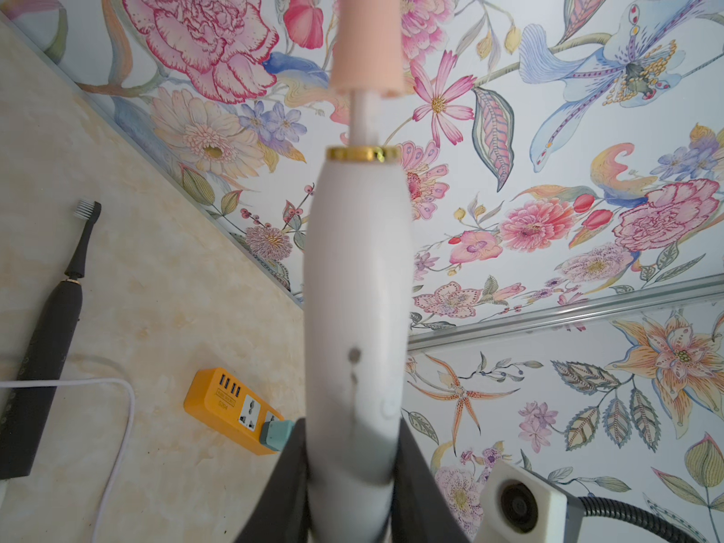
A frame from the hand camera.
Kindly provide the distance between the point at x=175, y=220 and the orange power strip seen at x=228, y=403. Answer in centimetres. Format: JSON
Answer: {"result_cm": 23.1}
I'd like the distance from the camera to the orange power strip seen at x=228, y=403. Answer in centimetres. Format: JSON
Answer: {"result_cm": 37.1}
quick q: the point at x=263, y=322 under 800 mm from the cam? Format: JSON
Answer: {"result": true}
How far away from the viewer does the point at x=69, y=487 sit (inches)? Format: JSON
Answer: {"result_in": 9.4}
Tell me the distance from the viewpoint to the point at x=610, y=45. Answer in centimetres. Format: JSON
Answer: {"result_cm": 33.2}
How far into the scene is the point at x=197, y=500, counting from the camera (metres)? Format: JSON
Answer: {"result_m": 0.338}
